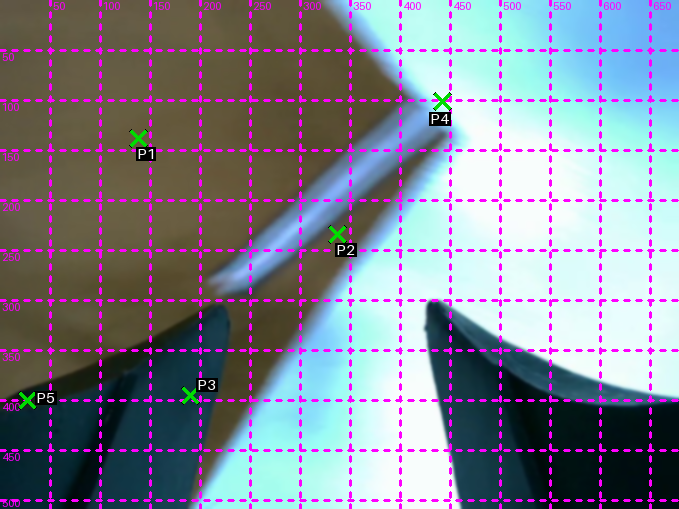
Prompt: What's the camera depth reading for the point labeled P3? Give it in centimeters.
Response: Roughly 11.1cm

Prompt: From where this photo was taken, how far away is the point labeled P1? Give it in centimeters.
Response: Roughly 20.7cm

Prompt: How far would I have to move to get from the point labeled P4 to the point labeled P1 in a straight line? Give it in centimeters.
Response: Roughly 15.5cm

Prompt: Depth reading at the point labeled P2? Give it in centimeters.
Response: Roughly 21.8cm

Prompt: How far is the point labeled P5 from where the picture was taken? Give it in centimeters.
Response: Roughly 6.8cm

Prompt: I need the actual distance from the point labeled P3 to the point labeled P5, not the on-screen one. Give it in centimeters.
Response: Roughly 4.7cm

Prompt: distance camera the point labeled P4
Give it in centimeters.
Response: Roughly 21.4cm

